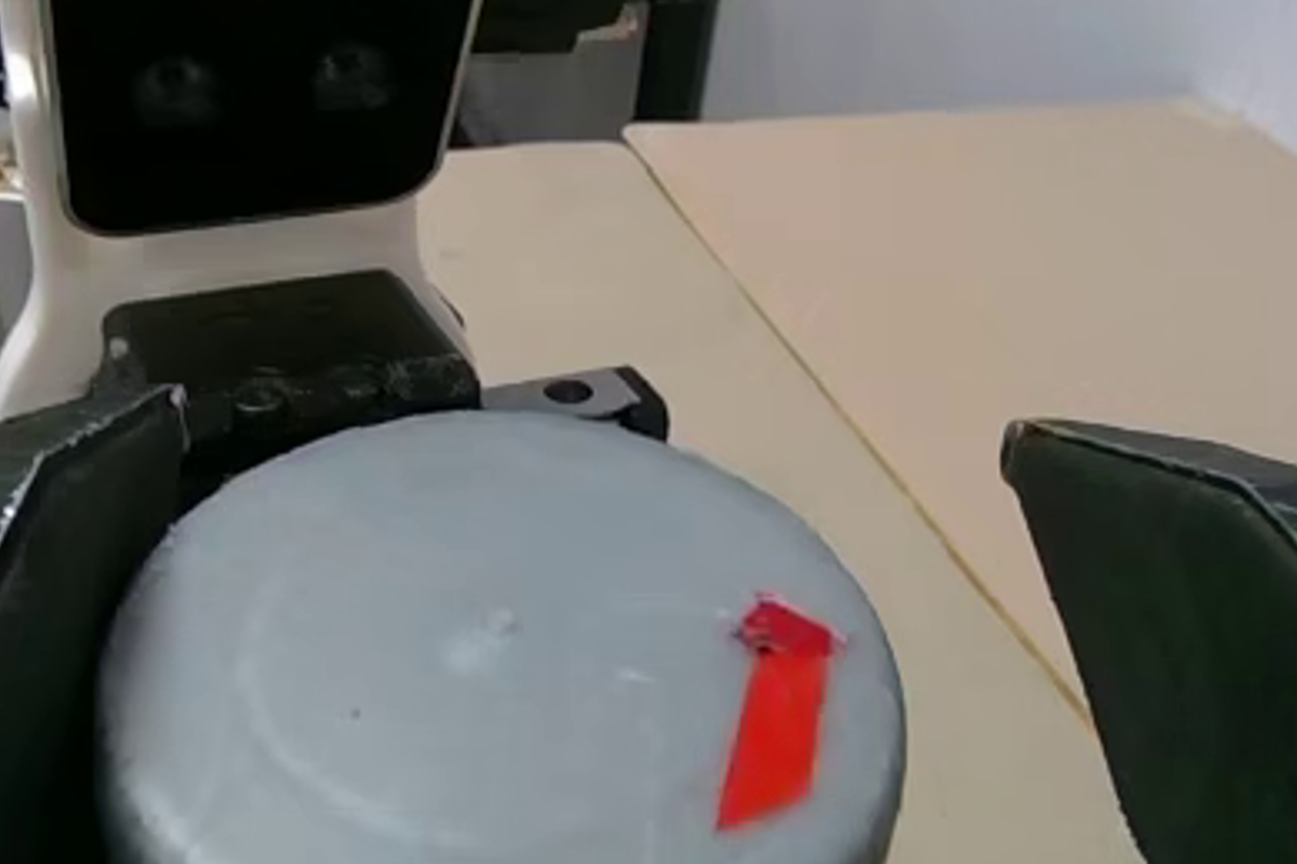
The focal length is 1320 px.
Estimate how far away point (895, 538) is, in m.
0.443
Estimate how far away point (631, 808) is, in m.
0.069
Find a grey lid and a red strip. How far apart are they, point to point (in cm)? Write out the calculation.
Grey lid: pixel (428, 672), depth ≈ 7.6 cm
Red strip: pixel (781, 705), depth ≈ 7.6 cm
Difference across the image ≈ 2.0 cm
Depth difference = 7.6 - 7.6 = 0.0 cm
Distance = √(difference across the image² + depth difference²) = √(2.0² + 0.0²) = 2.0 cm
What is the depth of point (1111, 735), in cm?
8.7
